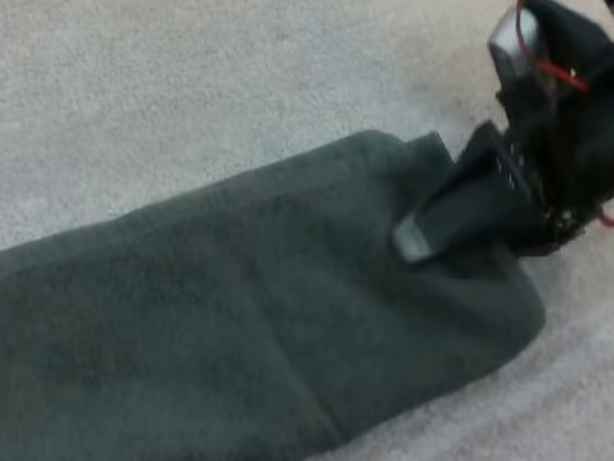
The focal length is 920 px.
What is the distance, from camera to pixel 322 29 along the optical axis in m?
0.532

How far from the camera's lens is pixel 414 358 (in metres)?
0.425

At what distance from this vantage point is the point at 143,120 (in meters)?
0.457

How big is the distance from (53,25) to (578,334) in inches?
12.03

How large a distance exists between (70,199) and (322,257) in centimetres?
11.8

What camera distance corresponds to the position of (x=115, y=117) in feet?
1.486

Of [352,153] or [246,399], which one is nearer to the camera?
[246,399]

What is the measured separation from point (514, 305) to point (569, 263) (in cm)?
5.0

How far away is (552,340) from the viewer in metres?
0.457

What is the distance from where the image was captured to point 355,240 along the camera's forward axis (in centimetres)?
45.4

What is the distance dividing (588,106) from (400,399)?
0.501 ft

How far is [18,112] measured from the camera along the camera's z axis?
43.7 centimetres

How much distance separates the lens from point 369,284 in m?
0.441

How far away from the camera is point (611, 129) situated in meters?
0.402

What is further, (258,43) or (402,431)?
(258,43)

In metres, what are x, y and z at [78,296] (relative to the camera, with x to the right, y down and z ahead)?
(-0.097, 0.028, 0.392)

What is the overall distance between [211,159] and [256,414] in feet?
0.443

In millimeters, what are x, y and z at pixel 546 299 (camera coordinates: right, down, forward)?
(123, 35, 471)

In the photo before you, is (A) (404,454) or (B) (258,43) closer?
(A) (404,454)

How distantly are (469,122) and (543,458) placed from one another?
7.87 inches

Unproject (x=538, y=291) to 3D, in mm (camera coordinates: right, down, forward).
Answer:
(119, 32, 473)
